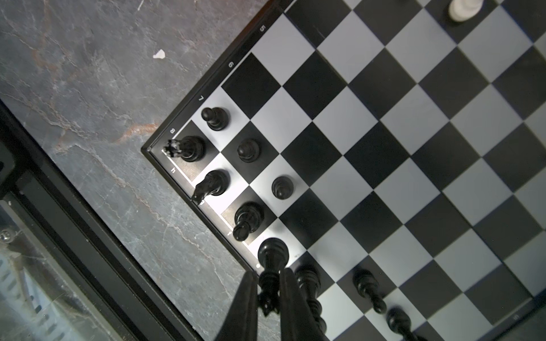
Question: Judging from the image, how far is the half-set board at <414, 148> from point <462, 120>?
A. 2.0 inches B. 1.3 inches
Answer: B

Question: Measure point <421, 12> to point <180, 92>, straight line.
A. 3.7 inches B. 1.9 inches C. 13.4 inches D. 7.0 inches
Answer: D

Question: Guess how far the half-set board at <414, 148> is from the lens.
A. 3.6 inches B. 5.1 inches C. 10.2 inches D. 7.2 inches
Answer: B

Question: Identify whichever of point <462, 120> and point <119, 243> lies farther from the camera.
A. point <119, 243> B. point <462, 120>
Answer: A

Question: what depth is point <417, 44> at
A. 1.2 inches B. 3.0 inches C. 1.9 inches D. 4.9 inches
Answer: D

Question: Point <421, 12> vs point <77, 81>: is the first one nearer the camera?
A. No B. Yes
Answer: B

Question: Compute the depth of point <180, 92> in camera coordinates.
A. 15.6 inches B. 24.6 inches C. 9.8 inches D. 6.2 inches
Answer: D

Question: depth from camera for point <339, 202>
A. 5.4 inches B. 11.7 inches
Answer: A

